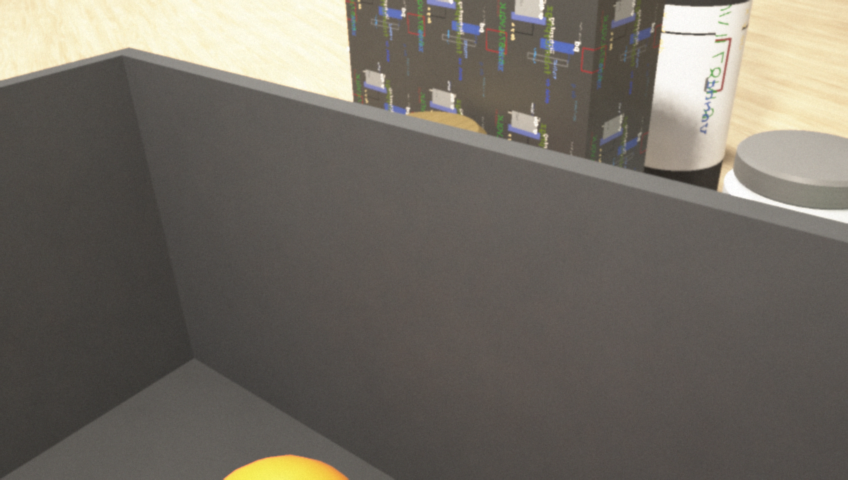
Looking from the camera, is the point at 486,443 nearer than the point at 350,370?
Yes

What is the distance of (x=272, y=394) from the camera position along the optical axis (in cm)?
36.0

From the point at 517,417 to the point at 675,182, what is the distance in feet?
0.344

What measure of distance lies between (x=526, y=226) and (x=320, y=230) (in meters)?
0.095

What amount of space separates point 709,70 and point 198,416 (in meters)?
0.370

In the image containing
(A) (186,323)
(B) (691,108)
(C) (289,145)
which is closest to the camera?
(C) (289,145)

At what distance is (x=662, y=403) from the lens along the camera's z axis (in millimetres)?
211

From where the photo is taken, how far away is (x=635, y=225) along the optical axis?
0.632 feet

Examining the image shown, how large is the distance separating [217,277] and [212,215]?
0.035m

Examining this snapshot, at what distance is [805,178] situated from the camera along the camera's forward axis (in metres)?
0.335

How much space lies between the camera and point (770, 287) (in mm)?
176

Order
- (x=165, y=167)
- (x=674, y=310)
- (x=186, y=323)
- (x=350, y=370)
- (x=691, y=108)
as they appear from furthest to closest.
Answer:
(x=691, y=108) → (x=186, y=323) → (x=165, y=167) → (x=350, y=370) → (x=674, y=310)

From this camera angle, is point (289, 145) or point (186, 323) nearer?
point (289, 145)

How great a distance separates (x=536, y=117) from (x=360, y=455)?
17.1cm

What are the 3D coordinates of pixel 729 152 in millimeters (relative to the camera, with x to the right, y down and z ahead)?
(262, -75, 626)

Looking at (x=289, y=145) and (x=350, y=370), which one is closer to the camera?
(x=289, y=145)

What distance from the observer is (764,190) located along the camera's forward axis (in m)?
0.349

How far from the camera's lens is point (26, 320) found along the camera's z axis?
31.6cm

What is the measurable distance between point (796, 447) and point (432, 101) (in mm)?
233

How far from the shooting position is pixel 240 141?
288mm

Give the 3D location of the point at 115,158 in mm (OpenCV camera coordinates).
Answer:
(-139, -37, 328)

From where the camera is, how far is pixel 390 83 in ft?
1.252

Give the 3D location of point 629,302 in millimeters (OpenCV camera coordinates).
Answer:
(58, 17, 204)
